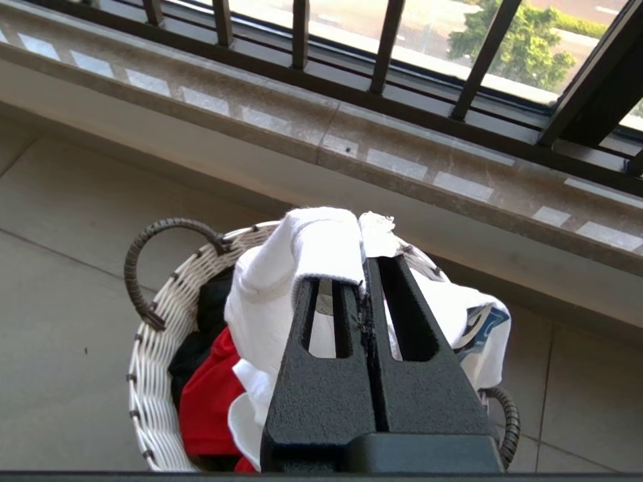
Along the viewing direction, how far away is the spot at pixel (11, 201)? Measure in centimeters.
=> 92.1 cm.
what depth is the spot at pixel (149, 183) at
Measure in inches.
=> 37.4 in.
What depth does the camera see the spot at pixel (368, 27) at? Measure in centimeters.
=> 64.4 cm.
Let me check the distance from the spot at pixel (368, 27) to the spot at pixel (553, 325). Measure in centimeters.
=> 63.2 cm.
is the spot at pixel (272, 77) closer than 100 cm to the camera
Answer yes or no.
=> Yes.
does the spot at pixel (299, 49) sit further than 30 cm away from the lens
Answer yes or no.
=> Yes.
